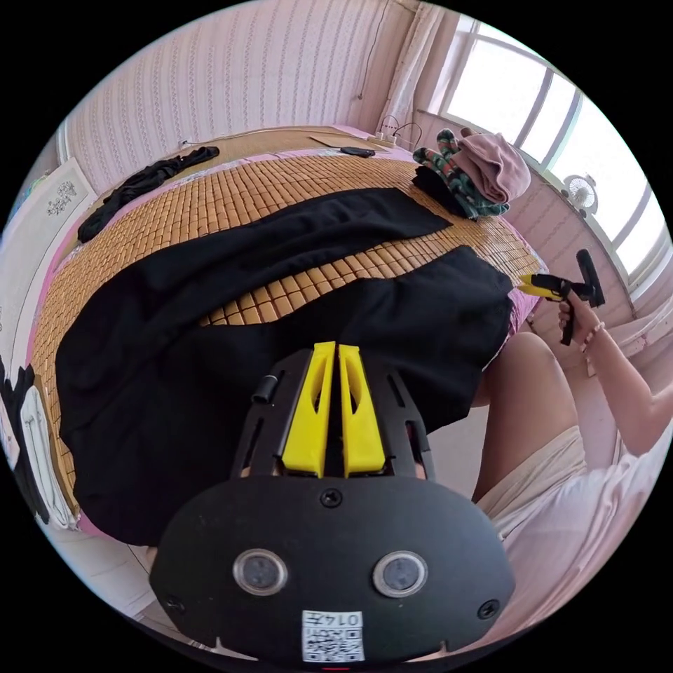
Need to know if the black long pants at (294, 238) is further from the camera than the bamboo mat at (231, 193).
nope

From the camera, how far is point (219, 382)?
8.6 inches

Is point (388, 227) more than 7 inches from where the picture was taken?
yep

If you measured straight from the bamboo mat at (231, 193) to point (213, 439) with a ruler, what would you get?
26.3 inches

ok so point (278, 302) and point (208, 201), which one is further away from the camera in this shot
point (208, 201)

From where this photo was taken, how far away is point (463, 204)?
21.2 inches

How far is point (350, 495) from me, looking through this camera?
1.8 inches

